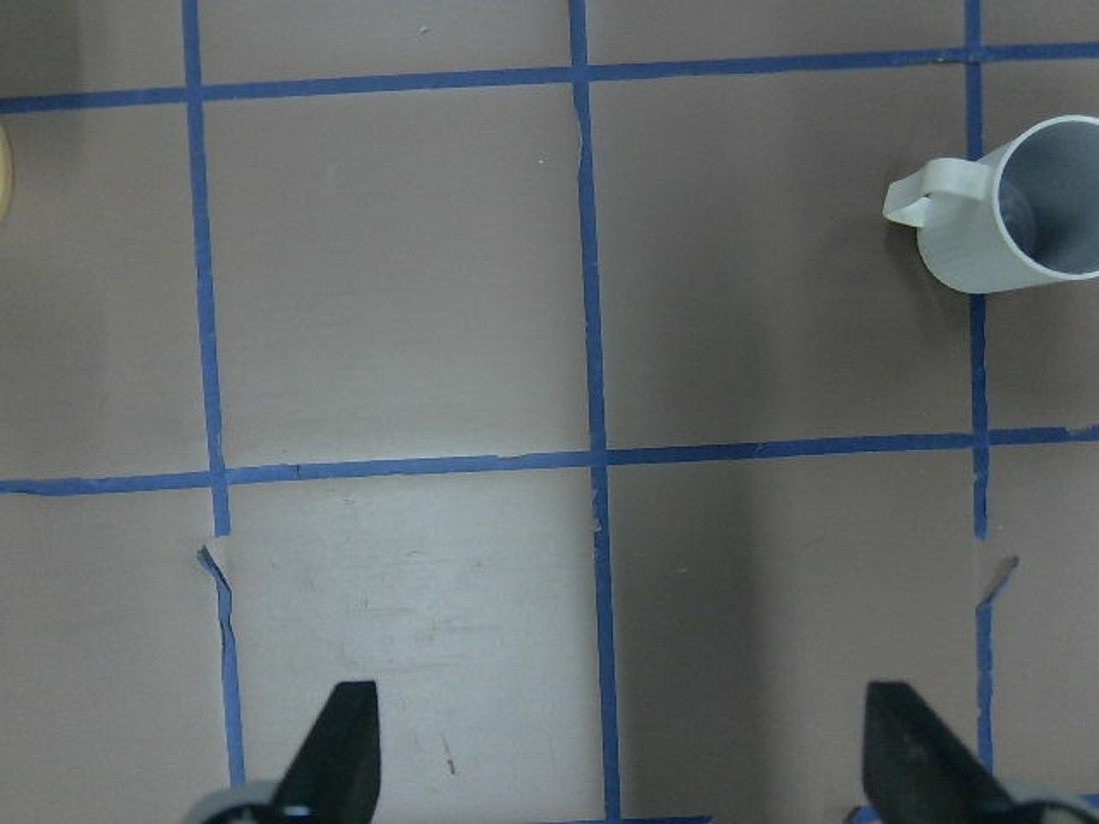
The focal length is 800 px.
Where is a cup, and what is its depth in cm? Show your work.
Position in the image: (979, 236)
Endpoints: (989, 154), (1007, 290)
Span in the image = sqrt((1007 - 989)**2 + (290 - 154)**2) = 137 px
Physical span ~ 7.7 cm
Depth = focal length * physical span / span in the image = 800 * 7.7 / 137 = 45.0 cm
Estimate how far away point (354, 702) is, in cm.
13.5
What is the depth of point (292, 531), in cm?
50.6
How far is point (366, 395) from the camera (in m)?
0.502
